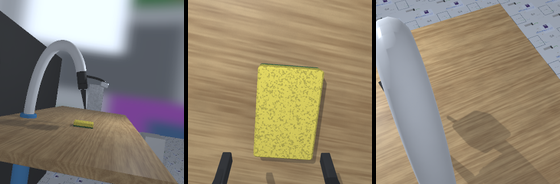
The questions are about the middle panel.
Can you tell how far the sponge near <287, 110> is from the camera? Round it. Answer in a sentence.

From where the picture was taken, the sponge near <287, 110> is about 21 cm away.

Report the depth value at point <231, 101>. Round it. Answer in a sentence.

Relative to the camera, point <231, 101> sits at a depth of 23 cm.

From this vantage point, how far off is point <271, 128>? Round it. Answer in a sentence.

Point <271, 128> sits 21 cm from the camera.

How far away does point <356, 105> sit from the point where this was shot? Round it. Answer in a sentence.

Measured from the camera, point <356, 105> is 24 cm away.

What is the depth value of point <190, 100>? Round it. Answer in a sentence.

Point <190, 100> lies at roughly 23 cm from the camera.

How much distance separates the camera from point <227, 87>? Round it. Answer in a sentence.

Point <227, 87> sits 23 cm from the camera.

